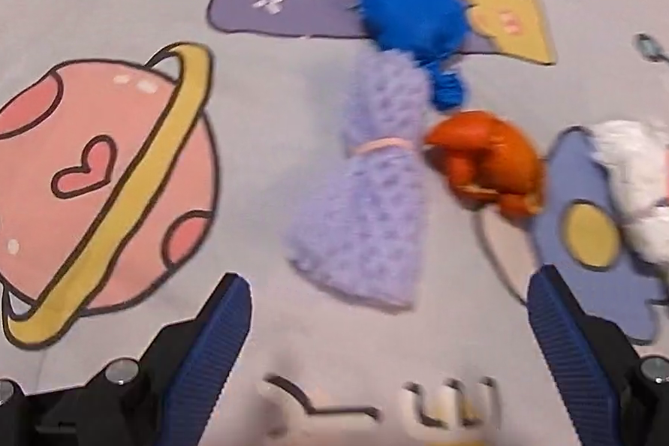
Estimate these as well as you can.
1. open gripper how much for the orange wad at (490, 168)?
Approximately 49mm
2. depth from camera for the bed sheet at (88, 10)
Approximately 246mm
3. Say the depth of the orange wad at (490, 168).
Approximately 234mm
